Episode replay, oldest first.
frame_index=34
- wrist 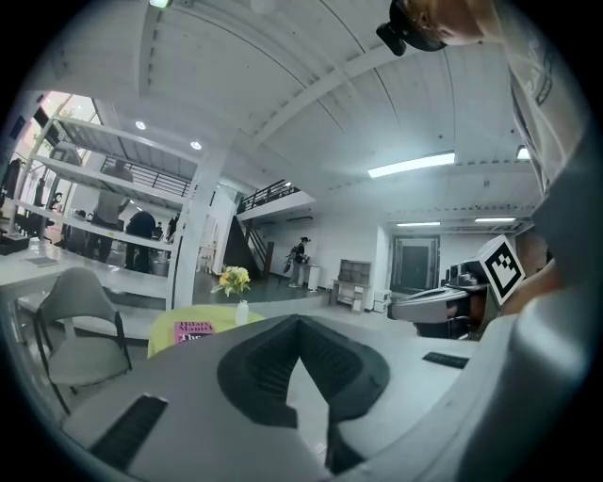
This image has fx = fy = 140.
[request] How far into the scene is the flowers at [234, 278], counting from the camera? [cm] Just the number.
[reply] 66
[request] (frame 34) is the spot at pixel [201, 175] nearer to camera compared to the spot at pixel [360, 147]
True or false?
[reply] true
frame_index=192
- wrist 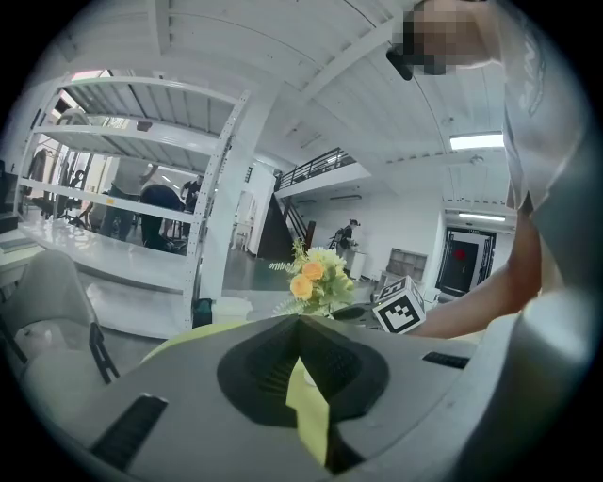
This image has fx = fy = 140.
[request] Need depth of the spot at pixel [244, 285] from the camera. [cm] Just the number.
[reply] 170
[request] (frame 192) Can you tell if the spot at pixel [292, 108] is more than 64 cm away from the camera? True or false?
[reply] true
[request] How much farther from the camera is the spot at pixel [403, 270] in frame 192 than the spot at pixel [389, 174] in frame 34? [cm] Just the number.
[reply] 55
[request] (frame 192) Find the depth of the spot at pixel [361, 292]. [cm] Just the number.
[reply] 290
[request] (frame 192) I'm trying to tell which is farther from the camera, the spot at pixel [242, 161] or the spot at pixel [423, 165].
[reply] spot at pixel [423, 165]
